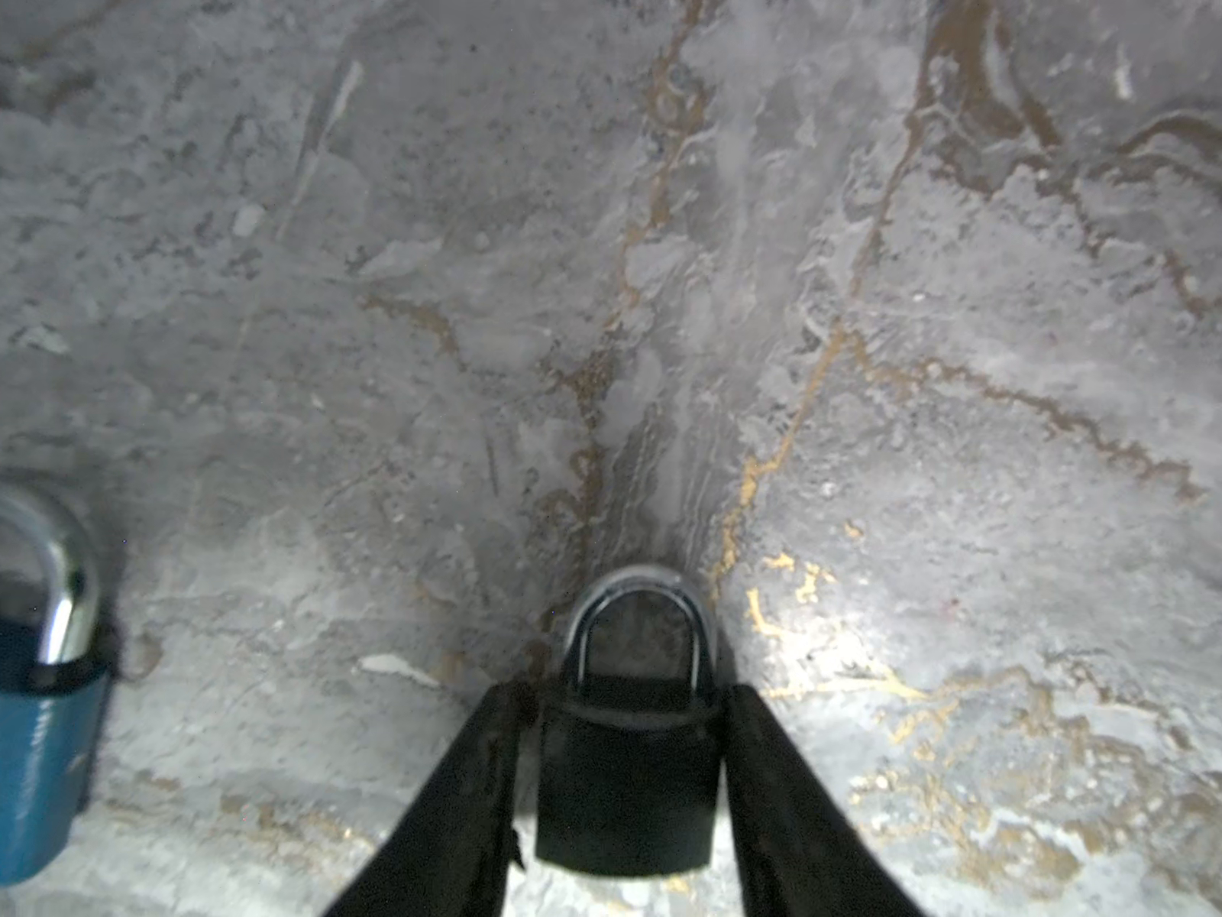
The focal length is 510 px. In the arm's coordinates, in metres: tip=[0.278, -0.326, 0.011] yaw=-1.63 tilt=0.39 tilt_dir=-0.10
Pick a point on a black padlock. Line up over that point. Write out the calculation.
Black padlock: pixel (626, 782)
Spot straight below the gripper: (620, 725)
Offset right in the image ~ 0.000 m
Offset up in the image ~ -0.004 m
Image right, in the arm's axes = (cos(yaw), sin(yaw)) = (cos(-1.63), sin(-1.63)) = (-0.059, -0.998)
Image up, in the arm's axes = (-sin(yaw), cos(yaw)) = (0.998, -0.059)
Move = offset right * image right + offset up * image up = 0.000 * (-0.059, -0.998) + (-0.004) * (0.998, -0.059) = (-0.004, 0.000) m
Goal = tip + move = (0.278, -0.326) + (-0.004, 0.000) = (0.274, -0.326) m
Length of the move = sqrt((-0.004)**2 + 0.000**2) = 0.004 m
Already lined up (within 0.02 m)? 0.004 < 0.02, so yes
